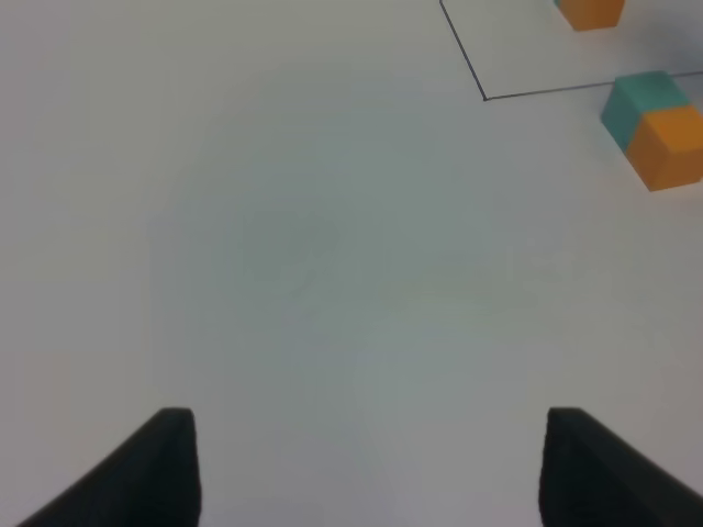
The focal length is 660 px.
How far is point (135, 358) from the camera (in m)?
0.387
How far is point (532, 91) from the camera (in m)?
0.547
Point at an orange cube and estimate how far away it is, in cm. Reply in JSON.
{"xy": [665, 150], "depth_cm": 45.8}
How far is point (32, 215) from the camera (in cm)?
45.4
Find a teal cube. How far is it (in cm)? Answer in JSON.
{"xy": [640, 93], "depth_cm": 48.9}
